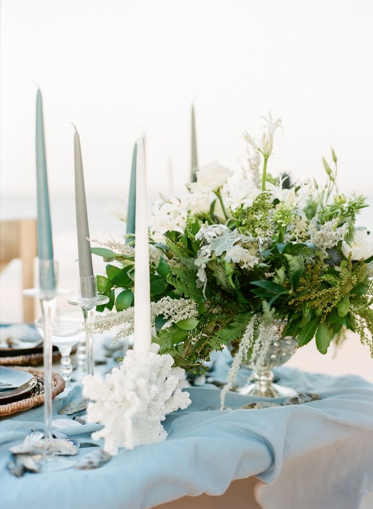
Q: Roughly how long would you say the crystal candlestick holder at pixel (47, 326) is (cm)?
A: 26.3 cm.
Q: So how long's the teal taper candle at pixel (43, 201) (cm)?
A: 25.9 cm.
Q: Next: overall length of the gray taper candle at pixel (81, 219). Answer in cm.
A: 24.1 cm.
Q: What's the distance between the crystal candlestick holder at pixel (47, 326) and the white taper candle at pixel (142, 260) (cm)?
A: 15.5 cm.
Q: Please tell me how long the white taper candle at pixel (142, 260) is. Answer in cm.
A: 29.2 cm.
